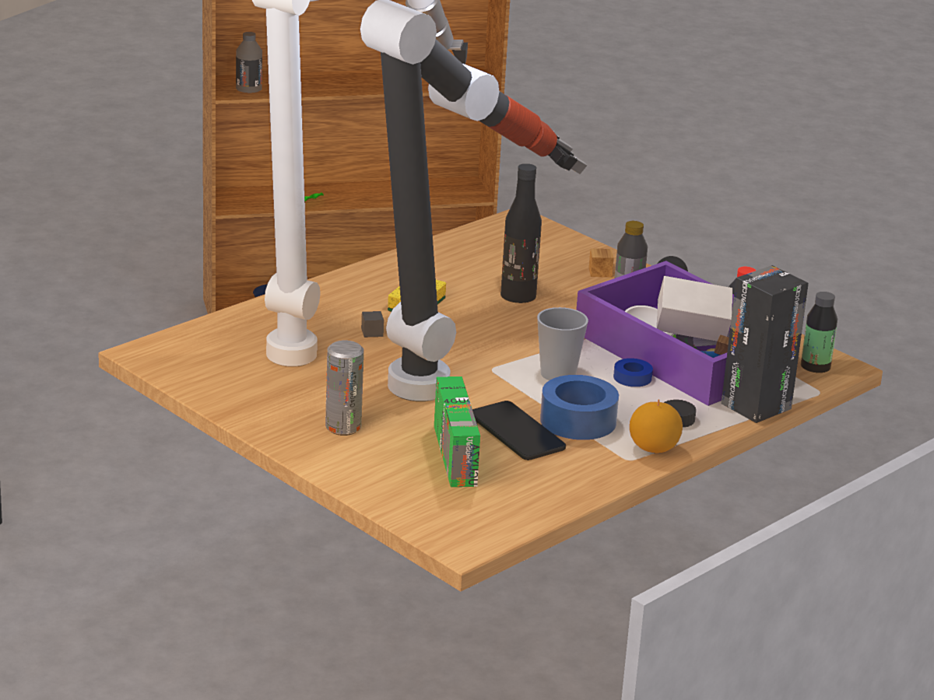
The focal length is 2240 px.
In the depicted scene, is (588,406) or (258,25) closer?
(588,406)

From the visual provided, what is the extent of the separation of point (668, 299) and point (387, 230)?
2.226m

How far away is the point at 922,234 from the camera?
6195 millimetres

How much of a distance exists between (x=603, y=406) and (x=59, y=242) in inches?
113.65

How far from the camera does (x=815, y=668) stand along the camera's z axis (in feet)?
10.075

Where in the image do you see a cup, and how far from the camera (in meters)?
(560,341), 3.412 meters

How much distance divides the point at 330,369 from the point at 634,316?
60.1 cm

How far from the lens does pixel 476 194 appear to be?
5.526 metres

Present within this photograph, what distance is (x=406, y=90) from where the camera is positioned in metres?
3.122

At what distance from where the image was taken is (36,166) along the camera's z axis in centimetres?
630.0

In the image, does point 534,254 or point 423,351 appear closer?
point 423,351

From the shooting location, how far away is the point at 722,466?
4.996 meters

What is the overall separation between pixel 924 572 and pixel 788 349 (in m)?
0.394

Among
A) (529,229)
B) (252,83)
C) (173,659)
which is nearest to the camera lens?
(529,229)

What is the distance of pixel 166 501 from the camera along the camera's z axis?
4.742 metres

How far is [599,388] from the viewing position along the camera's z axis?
335.0cm

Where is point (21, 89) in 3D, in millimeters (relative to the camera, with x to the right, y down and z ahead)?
(-1358, -794, 6815)

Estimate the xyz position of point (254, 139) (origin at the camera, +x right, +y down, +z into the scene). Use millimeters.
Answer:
(-518, -512, 5440)
